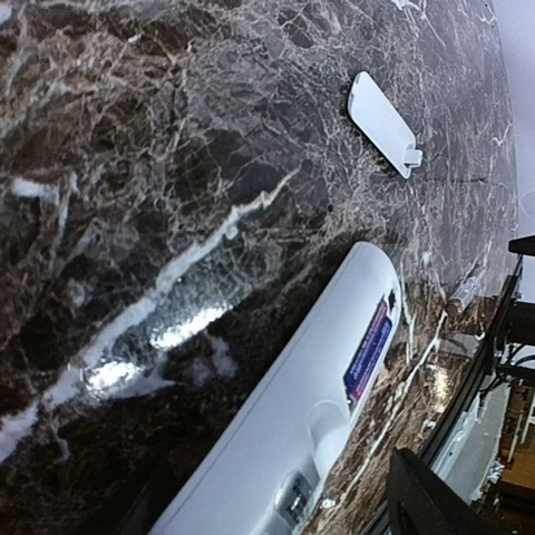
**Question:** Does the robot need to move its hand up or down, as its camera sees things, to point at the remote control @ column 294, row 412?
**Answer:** up

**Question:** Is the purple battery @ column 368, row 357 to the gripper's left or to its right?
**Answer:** right

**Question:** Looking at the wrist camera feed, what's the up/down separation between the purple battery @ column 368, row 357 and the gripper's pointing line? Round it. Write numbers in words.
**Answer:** up: one centimetre

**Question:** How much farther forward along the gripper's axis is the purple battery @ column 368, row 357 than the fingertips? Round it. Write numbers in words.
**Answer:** four centimetres

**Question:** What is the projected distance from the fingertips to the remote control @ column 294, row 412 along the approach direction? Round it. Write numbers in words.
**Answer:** one centimetre

